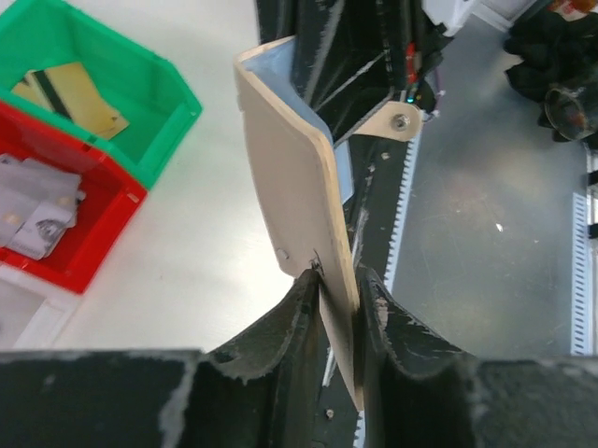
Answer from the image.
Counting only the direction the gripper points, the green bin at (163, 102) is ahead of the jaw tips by 32.4 cm.
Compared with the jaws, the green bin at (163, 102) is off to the left.
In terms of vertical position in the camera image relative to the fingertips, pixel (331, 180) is further up.
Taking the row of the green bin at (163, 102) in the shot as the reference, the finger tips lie below it.
